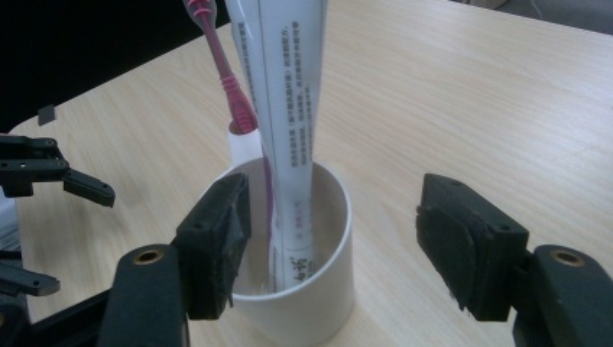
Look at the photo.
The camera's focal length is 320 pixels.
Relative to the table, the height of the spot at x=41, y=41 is 5.0 cm.
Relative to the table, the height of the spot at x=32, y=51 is 4.3 cm.
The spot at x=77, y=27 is 5.1 cm above the table.
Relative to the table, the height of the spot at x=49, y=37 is 5.3 cm.
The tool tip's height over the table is 12.4 cm.
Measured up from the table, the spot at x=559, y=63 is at 0.0 cm.
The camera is 21.5 cm above the table.
